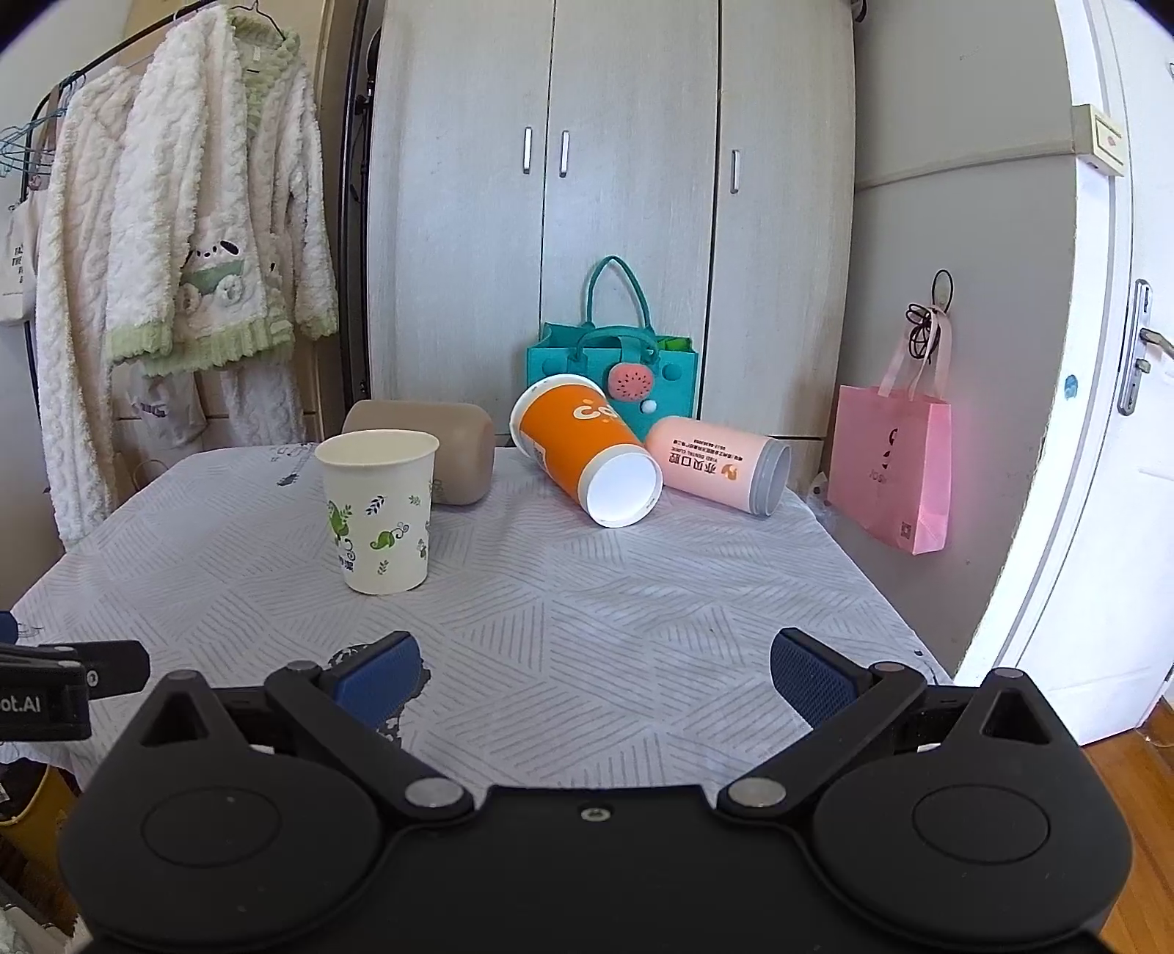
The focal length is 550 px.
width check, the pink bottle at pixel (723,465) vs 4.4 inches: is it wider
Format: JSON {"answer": false}
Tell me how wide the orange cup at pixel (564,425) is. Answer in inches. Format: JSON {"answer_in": 2.6}
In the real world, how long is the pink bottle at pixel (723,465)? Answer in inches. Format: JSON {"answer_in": 4.6}
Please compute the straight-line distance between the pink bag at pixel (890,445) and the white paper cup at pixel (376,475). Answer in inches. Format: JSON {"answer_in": 36.2}
